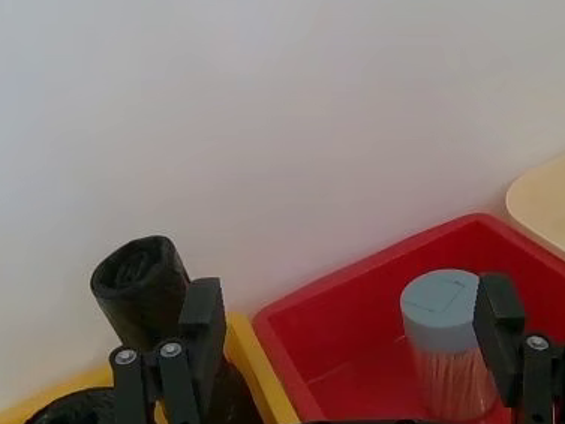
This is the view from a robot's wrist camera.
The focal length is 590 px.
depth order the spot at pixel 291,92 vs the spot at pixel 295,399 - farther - the spot at pixel 291,92
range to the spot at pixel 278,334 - 382 millimeters
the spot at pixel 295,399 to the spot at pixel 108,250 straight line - 136 millimeters
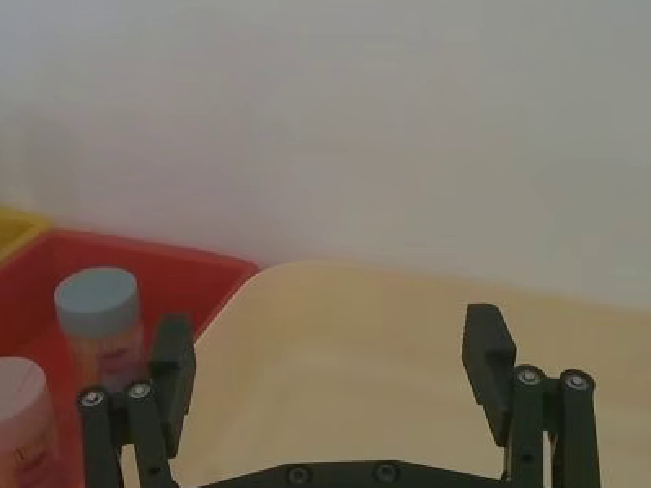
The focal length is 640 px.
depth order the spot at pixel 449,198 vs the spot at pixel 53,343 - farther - the spot at pixel 53,343
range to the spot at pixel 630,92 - 339 millimeters
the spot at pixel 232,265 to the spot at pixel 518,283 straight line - 189 millimeters
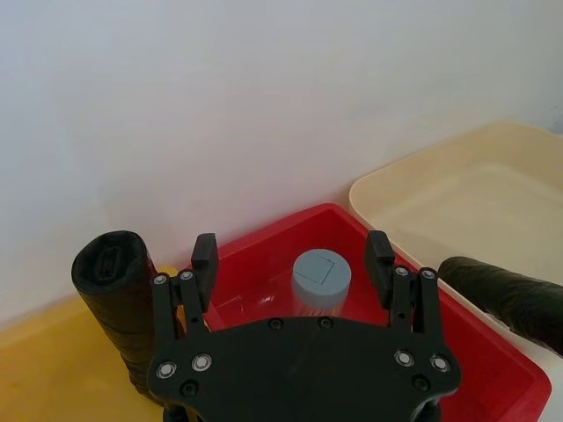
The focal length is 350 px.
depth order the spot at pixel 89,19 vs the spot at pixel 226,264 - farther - the spot at pixel 226,264
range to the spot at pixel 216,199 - 311 millimeters
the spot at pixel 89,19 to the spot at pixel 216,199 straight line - 161 millimeters
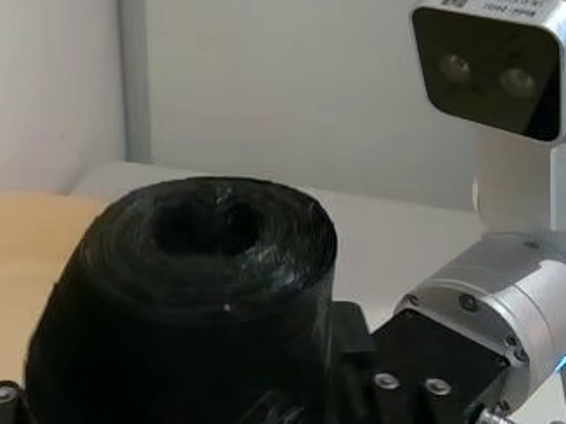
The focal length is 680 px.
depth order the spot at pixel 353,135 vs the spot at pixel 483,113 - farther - the spot at pixel 353,135
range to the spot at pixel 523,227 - 247 millimeters
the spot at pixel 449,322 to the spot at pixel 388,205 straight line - 716 millimeters
